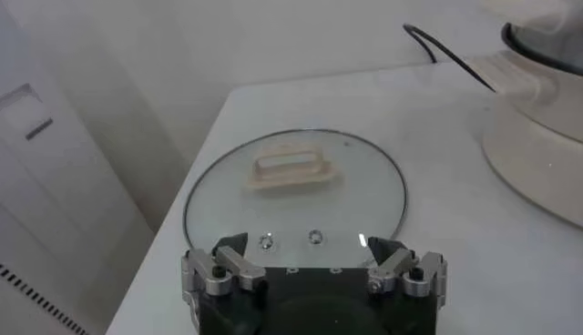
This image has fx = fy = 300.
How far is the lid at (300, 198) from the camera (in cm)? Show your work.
Actual size ≈ 27.9 cm
Edges: (189, 198), (406, 198)
Size in pixels = 406 - 189 = 217 px
Depth = focal length × actual size / size in pixels = 300 × 27.9 / 217 = 38.6 cm
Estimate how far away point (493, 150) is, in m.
0.371
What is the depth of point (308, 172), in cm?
36.0
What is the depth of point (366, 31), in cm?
61.5
